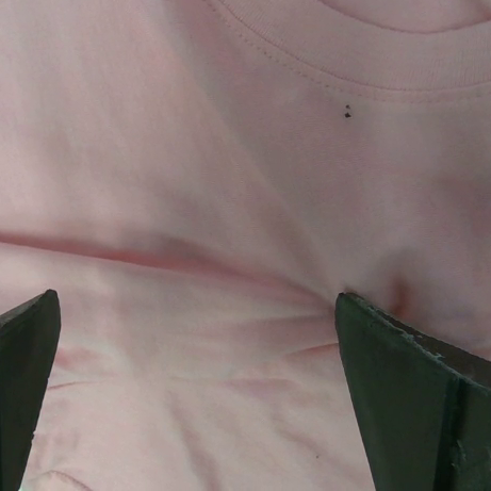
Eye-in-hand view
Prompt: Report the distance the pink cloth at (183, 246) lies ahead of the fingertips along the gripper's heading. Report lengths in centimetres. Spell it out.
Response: Three centimetres.

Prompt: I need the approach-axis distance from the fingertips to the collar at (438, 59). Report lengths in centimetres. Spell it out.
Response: Four centimetres.

